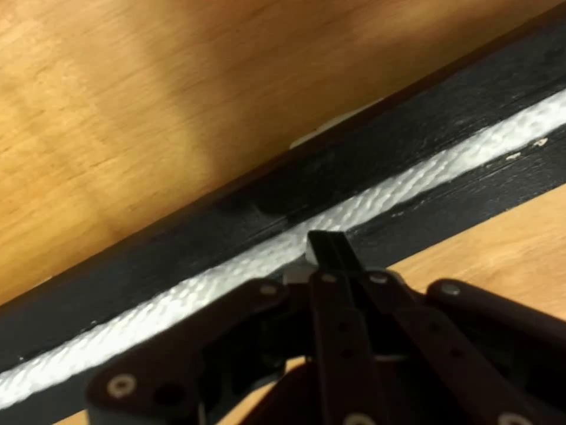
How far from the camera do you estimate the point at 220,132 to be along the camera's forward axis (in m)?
0.22

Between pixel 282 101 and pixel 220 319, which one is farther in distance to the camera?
pixel 282 101

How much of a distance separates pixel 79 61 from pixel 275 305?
159mm

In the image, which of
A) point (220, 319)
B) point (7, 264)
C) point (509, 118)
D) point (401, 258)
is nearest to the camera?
point (220, 319)

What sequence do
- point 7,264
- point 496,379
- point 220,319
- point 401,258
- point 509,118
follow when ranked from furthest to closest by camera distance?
point 7,264, point 401,258, point 509,118, point 220,319, point 496,379

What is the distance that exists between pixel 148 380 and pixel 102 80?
16.6 cm

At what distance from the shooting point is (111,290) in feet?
0.62

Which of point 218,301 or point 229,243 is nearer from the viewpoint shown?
point 218,301

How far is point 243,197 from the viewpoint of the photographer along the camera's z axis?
0.584 ft

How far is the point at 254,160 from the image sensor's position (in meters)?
0.23

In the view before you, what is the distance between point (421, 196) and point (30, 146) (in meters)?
0.19

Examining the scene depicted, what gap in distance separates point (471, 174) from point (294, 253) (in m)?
0.08

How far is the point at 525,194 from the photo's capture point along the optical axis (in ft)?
0.64

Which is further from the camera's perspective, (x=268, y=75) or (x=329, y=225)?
(x=268, y=75)

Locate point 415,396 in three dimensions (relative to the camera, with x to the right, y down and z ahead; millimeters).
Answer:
(26, 36, 87)

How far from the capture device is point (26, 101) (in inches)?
8.03

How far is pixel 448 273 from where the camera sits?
275 millimetres

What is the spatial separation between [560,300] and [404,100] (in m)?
0.20

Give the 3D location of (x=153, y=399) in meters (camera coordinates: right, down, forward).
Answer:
(-0.025, 0.036, 0.082)

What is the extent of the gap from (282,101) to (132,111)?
7.5cm

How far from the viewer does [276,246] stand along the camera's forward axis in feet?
0.62

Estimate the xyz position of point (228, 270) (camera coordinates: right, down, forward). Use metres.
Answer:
(-0.025, 0.026, 0.192)

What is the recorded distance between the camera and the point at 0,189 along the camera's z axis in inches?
8.68
